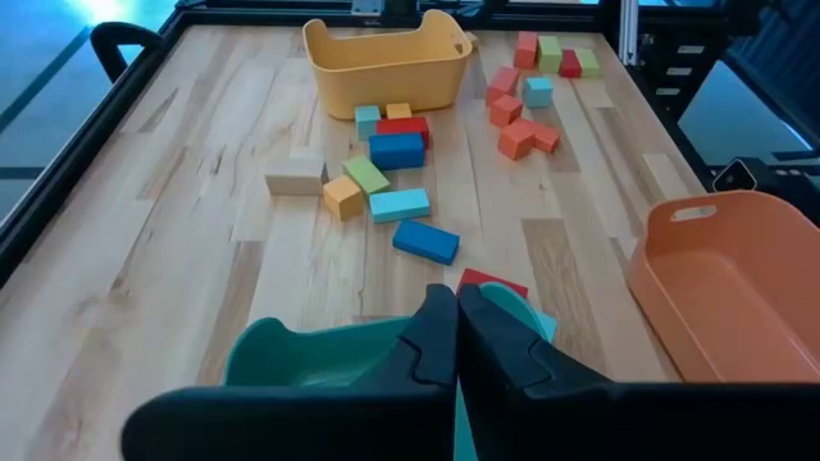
Input: How far past the fingertips, in the pointing direction, is the green block at 363,172 in cm?
Output: approximately 36.1cm
Input: Camera distance of the blue block at 419,238 in cm?
Output: approximately 40.5cm
Input: How do I reposition the tool tip sideways and up or down so it's aimed at the red block at 388,126 in cm?
Output: left 4.1cm / up 0.9cm
Input: I'm aiming for the green block at 363,172: left or right from here?
Output: left
Input: What's the approach distance from the fingertips to the red block at 388,126 in cm?
Output: approximately 41.2cm
